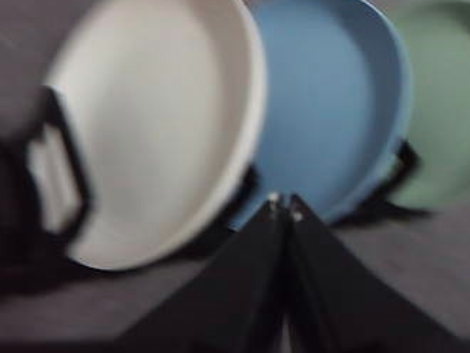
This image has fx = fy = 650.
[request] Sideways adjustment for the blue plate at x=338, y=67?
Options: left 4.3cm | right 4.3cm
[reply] right 4.3cm
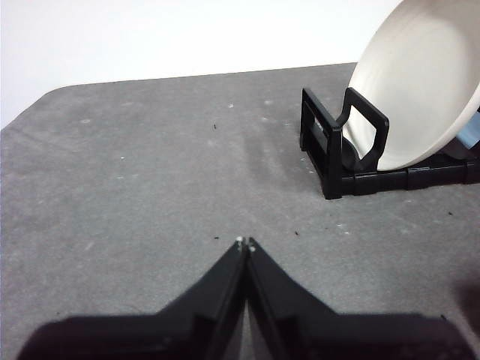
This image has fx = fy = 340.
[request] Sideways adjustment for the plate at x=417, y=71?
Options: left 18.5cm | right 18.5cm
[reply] right 18.5cm
